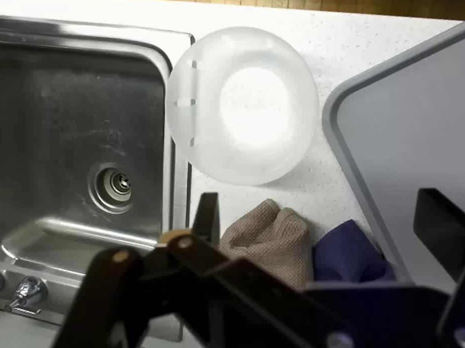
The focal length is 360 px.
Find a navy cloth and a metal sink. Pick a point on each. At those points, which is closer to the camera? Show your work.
Navy cloth: pixel (348, 256), depth ≈ 51.5 cm
Metal sink: pixel (50, 103), depth ≈ 76.1 cm
Comparison: 51.5 < 76.1
Closer: navy cloth
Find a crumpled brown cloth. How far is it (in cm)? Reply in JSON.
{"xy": [275, 238], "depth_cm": 54.1}
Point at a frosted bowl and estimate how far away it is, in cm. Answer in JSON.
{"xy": [242, 108], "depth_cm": 54.7}
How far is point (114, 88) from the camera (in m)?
0.722
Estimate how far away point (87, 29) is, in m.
0.569
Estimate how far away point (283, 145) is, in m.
0.531
